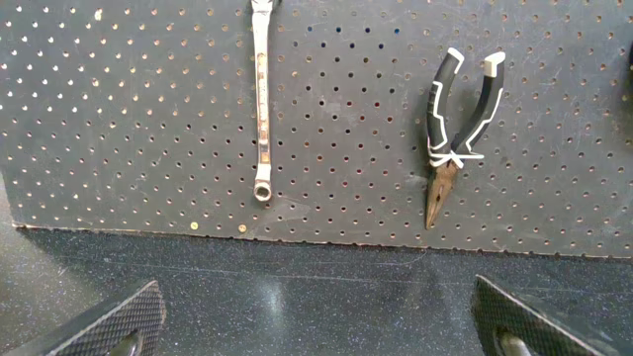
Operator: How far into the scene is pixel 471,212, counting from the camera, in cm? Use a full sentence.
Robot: The z-distance from the camera to pixel 471,212 is 32.0 cm.
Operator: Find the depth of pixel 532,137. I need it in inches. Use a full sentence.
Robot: The range from the camera to pixel 532,137 is 11.7 in.
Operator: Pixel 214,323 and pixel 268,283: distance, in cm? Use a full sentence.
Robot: The straight-line distance between pixel 214,323 and pixel 268,283 is 5.8 cm.
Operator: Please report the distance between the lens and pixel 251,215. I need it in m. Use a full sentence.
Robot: In camera coordinates, pixel 251,215 has a depth of 0.336 m.
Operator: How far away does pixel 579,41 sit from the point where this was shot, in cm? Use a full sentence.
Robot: In this image, the depth of pixel 579,41 is roughly 27.3 cm.
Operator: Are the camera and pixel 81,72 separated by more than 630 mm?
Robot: No
